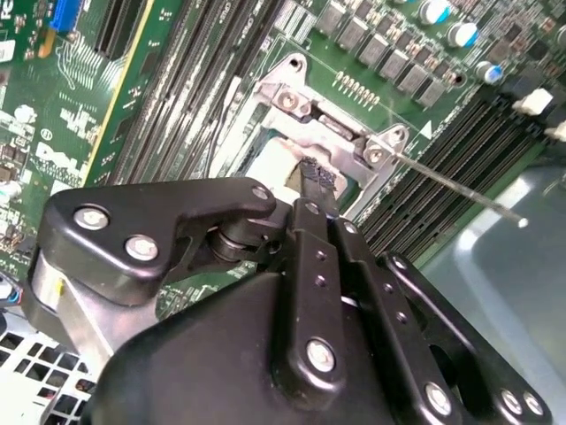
[INFO] sensor-to-cpu seen at <276, 167> distance: 0.161 m
[INFO] depth reading for the spot at pixel <331, 373>: 0.060 m
[INFO] farther one between the spot at pixel <384, 202> and the spot at pixel <466, 110>: The spot at pixel <384, 202>
